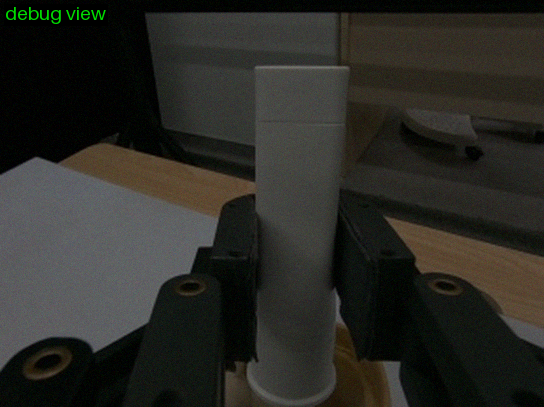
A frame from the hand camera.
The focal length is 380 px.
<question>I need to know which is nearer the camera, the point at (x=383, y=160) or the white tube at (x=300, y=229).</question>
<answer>The white tube at (x=300, y=229)</answer>
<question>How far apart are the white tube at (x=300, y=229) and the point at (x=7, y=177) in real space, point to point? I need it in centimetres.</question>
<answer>52.7 cm</answer>
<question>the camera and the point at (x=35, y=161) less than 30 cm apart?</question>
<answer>Nope</answer>
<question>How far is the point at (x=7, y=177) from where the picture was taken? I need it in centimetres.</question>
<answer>48.1 cm</answer>
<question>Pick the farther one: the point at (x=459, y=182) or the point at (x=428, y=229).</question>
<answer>The point at (x=459, y=182)</answer>
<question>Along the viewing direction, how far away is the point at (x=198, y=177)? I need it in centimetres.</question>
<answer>48.0 cm</answer>
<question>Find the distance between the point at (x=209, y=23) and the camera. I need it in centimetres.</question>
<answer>141.8 cm</answer>
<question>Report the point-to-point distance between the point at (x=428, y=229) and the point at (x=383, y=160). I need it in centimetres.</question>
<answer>135.9 cm</answer>
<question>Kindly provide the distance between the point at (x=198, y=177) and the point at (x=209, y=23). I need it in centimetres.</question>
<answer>114.8 cm</answer>
